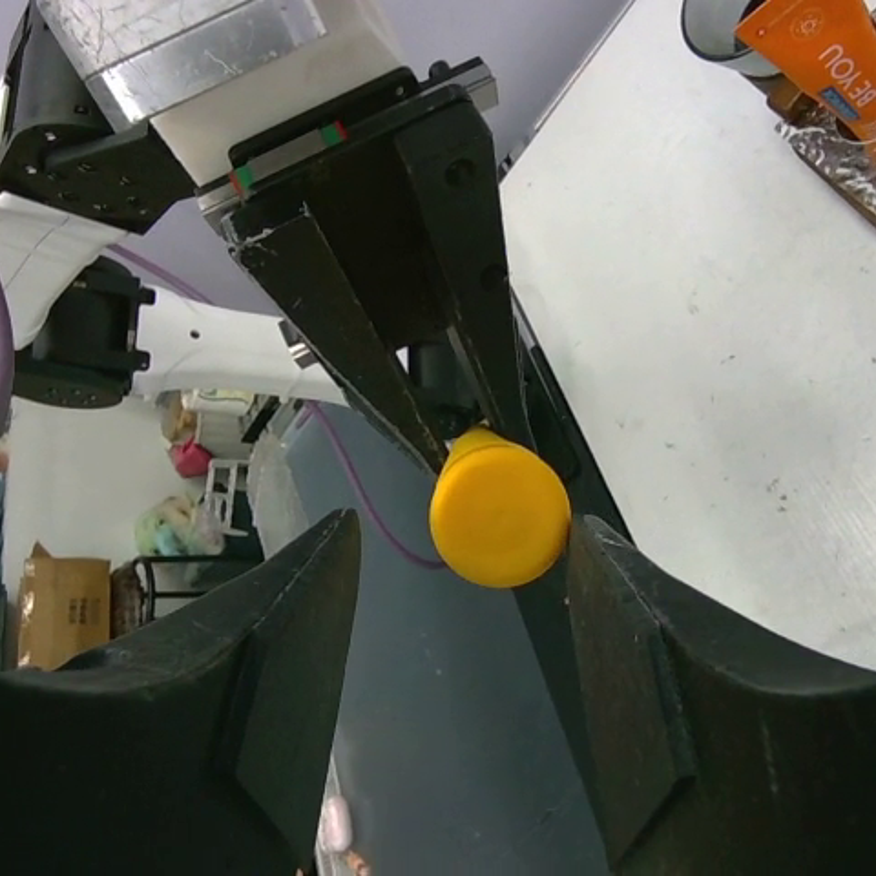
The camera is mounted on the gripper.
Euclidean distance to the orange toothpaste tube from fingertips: 30 cm.
